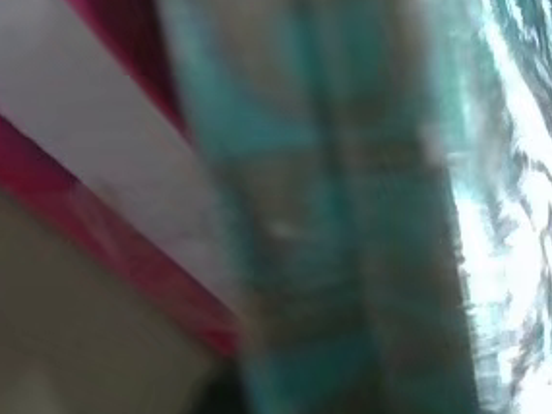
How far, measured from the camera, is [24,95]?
0.10 metres

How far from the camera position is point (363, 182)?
6.0 centimetres

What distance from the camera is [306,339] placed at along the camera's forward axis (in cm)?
6.2

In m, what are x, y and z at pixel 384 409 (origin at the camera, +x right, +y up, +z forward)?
(0.009, -0.016, 0.060)

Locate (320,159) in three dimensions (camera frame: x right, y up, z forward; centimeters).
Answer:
(0.4, 0.4, 6.1)

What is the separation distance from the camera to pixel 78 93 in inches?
3.98

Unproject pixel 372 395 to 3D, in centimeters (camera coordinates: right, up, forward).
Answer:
(0.8, -1.5, 6.0)

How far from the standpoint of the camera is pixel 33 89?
10.1 centimetres

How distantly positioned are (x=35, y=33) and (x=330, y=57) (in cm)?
4.5

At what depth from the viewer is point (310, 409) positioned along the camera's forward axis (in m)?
0.06

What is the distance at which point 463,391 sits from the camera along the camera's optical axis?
5.8cm

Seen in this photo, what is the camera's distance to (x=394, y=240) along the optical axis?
0.196ft

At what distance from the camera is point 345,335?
61 mm
